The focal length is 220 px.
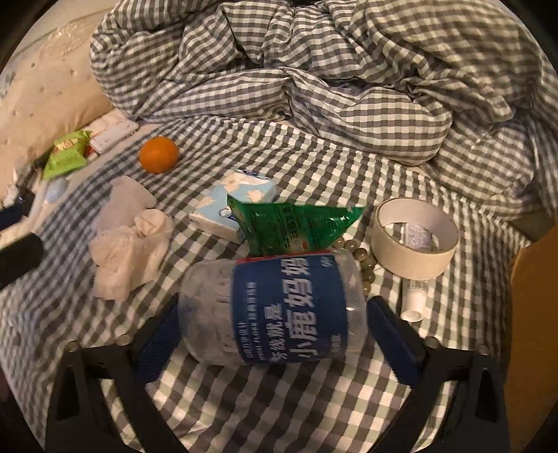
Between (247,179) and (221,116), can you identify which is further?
(221,116)

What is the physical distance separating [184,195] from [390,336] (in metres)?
0.221

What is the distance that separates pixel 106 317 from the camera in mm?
129

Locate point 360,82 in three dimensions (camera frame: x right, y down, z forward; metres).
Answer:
(0.122, -0.226, 0.247)

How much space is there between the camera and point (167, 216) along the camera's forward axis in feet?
0.566

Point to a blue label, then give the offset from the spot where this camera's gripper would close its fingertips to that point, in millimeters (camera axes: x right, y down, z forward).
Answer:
[276,310], offset (-2, -4, -43)

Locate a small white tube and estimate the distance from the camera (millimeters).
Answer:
(413,300), 140 millimeters

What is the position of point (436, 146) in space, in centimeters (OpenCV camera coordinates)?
(22.4, -12.4, 22.9)

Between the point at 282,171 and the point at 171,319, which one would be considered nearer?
the point at 171,319

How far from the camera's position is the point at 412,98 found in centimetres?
21.9

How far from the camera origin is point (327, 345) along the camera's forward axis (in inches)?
3.35

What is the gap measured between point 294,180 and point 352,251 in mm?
103

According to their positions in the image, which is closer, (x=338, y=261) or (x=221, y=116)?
(x=338, y=261)

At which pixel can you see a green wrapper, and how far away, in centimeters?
[296,223], 12.8 centimeters

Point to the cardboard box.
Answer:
(534, 335)

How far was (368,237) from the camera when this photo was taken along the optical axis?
0.633ft

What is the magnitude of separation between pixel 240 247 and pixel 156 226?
0.074 meters

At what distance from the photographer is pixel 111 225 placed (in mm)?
159

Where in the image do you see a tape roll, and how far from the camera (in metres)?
(413, 237), 0.191 metres

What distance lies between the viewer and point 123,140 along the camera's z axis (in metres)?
0.322

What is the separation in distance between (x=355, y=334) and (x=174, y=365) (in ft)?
0.394

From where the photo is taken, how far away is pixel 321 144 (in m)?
0.280
